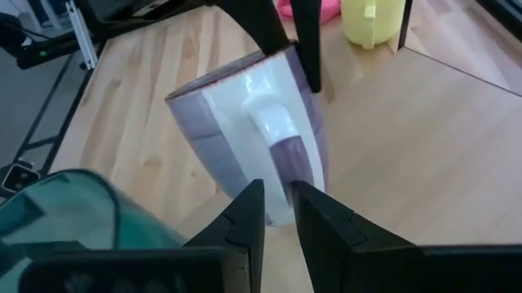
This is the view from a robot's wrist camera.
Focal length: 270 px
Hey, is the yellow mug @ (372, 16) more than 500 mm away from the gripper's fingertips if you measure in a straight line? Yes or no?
no

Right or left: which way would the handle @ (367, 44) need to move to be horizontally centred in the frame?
left

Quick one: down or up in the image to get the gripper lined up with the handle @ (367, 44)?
up

